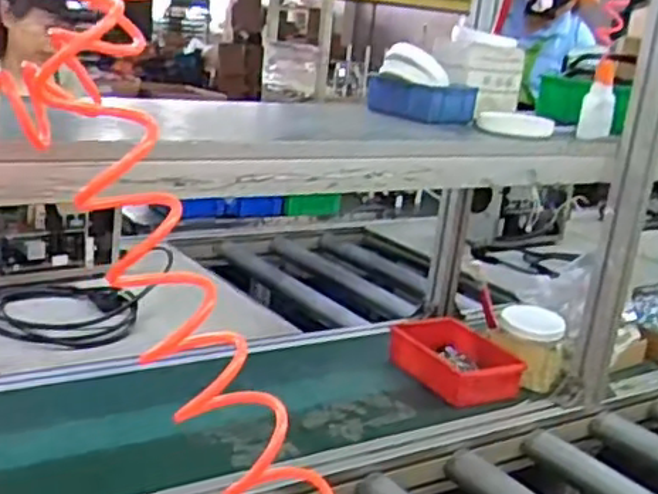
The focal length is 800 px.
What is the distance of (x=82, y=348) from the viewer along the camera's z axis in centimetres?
122.2

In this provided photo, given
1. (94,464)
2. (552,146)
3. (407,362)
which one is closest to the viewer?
(94,464)

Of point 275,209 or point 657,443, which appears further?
point 275,209

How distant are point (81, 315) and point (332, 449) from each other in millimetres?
539

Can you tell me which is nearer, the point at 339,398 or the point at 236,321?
the point at 339,398

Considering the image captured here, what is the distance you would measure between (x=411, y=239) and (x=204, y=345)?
159.8 cm

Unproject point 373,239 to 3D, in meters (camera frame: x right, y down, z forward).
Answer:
(0.127, -0.022, 2.299)

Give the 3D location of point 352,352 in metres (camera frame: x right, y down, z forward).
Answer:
(0.039, 0.178, 1.352)

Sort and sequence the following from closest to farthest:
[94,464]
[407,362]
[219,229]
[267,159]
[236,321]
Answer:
[267,159]
[94,464]
[407,362]
[236,321]
[219,229]

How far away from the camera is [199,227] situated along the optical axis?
2.120m

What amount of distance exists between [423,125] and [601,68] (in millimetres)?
297

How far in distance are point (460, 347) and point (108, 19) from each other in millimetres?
950

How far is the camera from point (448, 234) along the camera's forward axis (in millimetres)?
1521

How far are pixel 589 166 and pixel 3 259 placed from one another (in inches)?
41.75

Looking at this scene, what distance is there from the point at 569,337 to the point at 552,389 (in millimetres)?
103

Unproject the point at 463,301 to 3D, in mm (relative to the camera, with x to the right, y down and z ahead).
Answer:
(265, 108, 1599)

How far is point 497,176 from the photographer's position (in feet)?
3.492

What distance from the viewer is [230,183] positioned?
842mm

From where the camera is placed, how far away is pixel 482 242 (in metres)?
2.174

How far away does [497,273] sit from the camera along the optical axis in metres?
1.636

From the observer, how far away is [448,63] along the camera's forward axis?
4.276 ft

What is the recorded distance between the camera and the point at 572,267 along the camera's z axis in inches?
60.32
